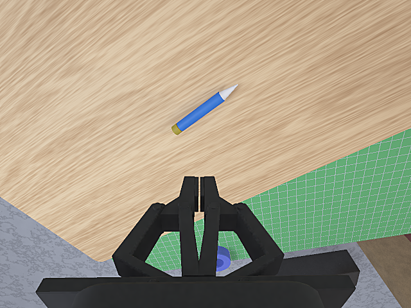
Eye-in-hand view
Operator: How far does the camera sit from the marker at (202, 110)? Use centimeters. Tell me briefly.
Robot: The marker at (202, 110) sits about 27.7 centimetres away.
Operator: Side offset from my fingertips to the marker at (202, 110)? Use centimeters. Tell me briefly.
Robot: Maybe 0.3 centimetres to the right.
